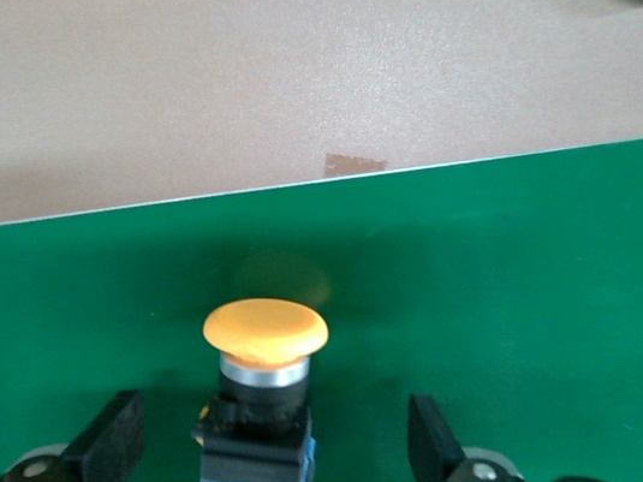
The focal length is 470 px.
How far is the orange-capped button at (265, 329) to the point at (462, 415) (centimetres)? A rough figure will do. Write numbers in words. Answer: Eight centimetres
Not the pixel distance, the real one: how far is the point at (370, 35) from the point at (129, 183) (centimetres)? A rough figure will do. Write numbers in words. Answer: Fourteen centimetres
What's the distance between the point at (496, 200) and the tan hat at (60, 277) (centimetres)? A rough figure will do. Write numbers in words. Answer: Can't see any tan hat
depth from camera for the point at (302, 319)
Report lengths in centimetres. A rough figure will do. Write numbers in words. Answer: Sixteen centimetres
